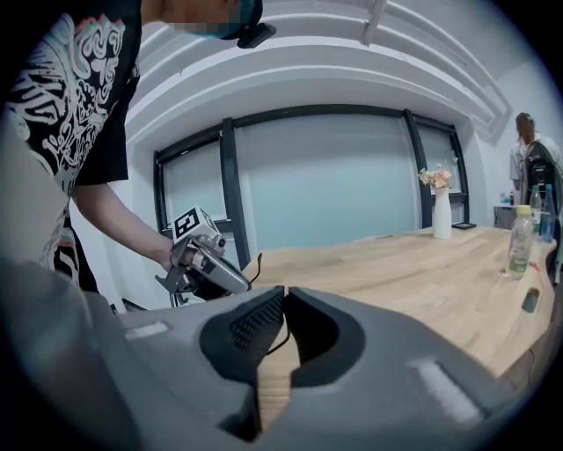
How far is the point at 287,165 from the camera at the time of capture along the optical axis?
1022 millimetres

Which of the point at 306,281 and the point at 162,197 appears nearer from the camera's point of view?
the point at 306,281

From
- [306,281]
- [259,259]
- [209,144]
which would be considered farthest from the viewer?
[209,144]

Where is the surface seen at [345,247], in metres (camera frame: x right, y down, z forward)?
(0.293, 0.122, 0.592)

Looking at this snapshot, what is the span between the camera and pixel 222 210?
110.8 cm

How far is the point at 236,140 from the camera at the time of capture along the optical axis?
1033 millimetres

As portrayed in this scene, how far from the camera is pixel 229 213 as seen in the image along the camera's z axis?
3.317ft

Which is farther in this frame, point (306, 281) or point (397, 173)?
point (397, 173)

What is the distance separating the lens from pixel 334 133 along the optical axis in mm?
955

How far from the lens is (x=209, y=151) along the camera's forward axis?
103.2cm

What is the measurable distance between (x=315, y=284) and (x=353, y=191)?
90.8cm

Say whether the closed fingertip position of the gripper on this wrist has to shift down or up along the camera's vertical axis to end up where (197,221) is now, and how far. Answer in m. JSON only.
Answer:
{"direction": "up", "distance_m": 0.054}

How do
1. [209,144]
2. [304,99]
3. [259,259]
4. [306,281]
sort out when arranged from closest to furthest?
[306,281] → [259,259] → [304,99] → [209,144]

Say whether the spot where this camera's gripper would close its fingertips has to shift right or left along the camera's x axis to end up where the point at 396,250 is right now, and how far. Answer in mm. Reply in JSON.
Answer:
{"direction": "right", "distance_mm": 462}

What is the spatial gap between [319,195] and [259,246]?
2.145 feet

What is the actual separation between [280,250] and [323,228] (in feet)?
1.587

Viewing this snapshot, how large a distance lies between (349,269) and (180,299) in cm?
165.7

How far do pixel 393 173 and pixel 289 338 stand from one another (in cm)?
136.8

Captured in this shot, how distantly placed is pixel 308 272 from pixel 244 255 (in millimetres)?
727

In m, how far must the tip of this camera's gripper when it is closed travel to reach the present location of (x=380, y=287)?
0.309

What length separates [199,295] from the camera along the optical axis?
20.0 centimetres

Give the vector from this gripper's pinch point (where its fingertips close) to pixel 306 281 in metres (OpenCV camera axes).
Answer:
(0.075, 0.120, 0.262)

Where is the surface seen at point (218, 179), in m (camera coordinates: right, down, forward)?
(-0.569, -0.378, 1.068)

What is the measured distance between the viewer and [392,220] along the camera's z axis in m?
0.976

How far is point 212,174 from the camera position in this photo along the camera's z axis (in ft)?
3.499

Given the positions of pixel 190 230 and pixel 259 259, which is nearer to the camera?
pixel 190 230

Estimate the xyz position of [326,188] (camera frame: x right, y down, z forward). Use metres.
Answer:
(0.344, -0.265, 1.011)
